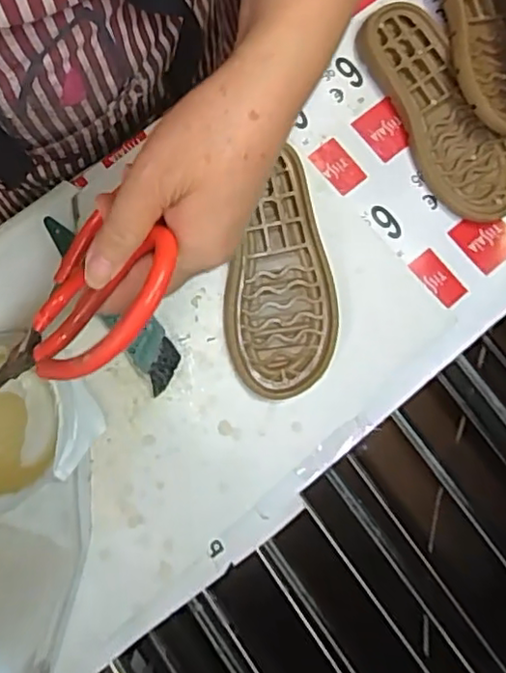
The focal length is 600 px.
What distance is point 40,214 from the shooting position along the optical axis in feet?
1.358

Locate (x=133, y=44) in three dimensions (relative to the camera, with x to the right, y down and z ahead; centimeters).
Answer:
(-7.3, -18.1, 33.8)

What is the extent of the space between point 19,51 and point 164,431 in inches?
10.44

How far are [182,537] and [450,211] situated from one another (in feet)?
0.951

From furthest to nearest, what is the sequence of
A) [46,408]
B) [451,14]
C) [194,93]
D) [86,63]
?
[451,14]
[46,408]
[86,63]
[194,93]

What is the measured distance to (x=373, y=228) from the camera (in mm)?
452

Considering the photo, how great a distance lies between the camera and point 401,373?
0.455 meters

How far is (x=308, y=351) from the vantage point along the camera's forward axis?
0.431 m

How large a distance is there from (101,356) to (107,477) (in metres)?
0.200

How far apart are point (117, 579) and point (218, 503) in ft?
0.259

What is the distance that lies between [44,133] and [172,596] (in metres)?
0.306

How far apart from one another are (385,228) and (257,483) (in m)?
0.196

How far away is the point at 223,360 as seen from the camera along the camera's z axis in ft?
1.419

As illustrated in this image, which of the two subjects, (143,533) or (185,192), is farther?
(143,533)

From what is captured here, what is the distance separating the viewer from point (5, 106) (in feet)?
0.999

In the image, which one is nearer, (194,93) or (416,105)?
(194,93)

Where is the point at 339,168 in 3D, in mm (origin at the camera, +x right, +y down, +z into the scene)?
(65, -127, 446)

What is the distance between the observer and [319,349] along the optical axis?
1.412 ft

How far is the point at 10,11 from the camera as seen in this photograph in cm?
20.9

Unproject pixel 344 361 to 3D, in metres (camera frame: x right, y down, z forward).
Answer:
(0.060, 0.011, 0.445)

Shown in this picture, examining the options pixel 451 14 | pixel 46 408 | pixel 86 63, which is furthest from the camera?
pixel 451 14

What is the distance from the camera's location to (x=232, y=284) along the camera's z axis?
424 millimetres

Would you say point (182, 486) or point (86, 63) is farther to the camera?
point (182, 486)
